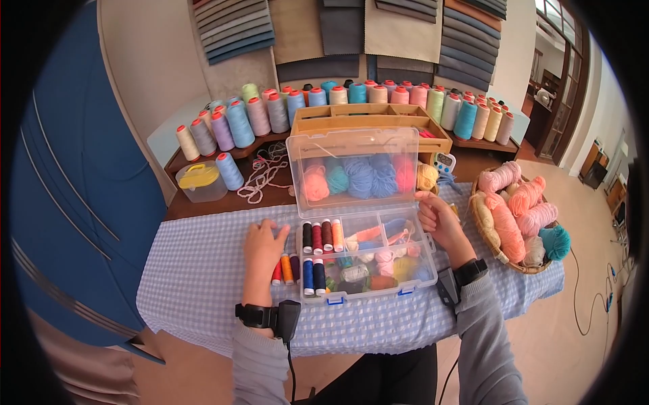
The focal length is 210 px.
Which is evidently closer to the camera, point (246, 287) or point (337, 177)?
point (246, 287)

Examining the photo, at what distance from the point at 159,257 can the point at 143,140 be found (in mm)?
797

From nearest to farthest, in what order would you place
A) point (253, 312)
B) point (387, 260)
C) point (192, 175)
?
point (253, 312) < point (387, 260) < point (192, 175)

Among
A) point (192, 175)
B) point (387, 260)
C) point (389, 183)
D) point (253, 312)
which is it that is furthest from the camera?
point (192, 175)

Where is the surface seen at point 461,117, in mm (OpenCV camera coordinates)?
(361, -243, 423)

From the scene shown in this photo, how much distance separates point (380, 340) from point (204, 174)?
54.7 cm

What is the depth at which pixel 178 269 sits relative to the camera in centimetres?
38.9

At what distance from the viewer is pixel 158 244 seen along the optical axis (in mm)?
439

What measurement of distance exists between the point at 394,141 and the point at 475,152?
18.51 inches

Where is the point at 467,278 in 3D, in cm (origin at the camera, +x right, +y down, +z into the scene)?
(24.5, 12.0, 28.5)

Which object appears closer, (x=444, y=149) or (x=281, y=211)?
(x=444, y=149)

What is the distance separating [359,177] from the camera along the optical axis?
0.426 meters

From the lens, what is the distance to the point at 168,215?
51.3 cm

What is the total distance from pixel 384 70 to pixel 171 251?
0.772 m

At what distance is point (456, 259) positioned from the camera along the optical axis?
317 millimetres

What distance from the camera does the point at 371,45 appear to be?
0.401 meters

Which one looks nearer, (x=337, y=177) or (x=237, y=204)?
(x=337, y=177)

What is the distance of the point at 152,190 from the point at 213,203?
0.847 meters

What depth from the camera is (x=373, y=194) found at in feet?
1.487

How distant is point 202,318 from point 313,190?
357mm

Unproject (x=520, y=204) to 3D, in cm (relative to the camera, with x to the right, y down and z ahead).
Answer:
(41.7, -1.1, 29.7)

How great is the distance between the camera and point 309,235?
379 millimetres

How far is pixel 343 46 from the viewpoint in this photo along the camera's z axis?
41.2cm
